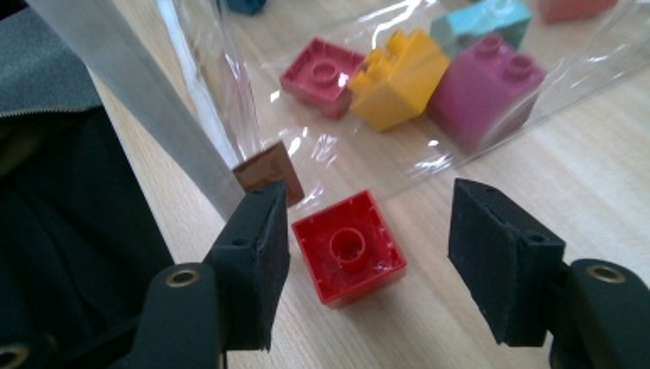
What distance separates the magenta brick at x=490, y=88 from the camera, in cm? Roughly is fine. About 14 cm.
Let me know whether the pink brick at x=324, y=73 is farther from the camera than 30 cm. Nope.
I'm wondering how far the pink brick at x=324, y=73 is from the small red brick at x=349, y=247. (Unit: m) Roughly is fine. About 0.09 m.
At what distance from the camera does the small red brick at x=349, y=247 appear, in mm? About 137 mm.
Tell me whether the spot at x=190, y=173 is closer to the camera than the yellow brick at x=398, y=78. Yep.
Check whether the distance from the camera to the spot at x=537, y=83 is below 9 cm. Nope.
